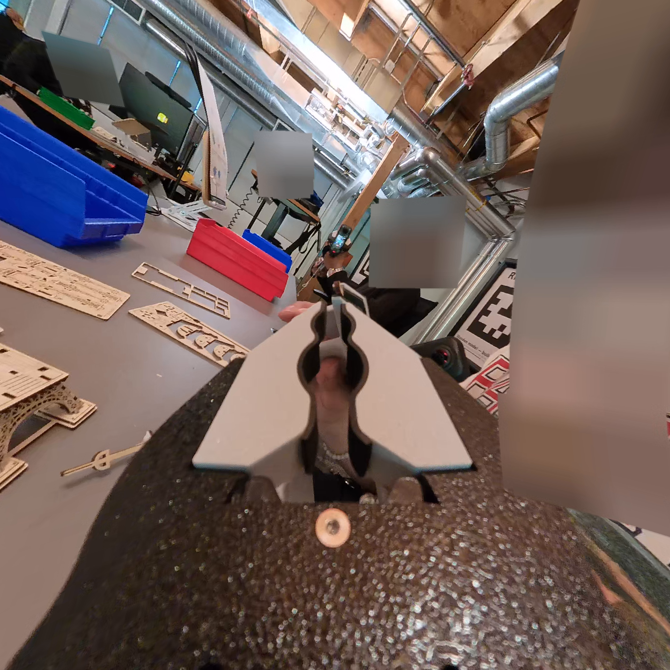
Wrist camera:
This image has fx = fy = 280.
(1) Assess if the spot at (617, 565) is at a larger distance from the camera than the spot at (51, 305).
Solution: no
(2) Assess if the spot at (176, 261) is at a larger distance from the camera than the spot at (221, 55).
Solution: no
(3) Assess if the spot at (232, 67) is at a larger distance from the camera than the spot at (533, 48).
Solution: yes
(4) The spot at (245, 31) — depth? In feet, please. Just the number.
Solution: 15.3
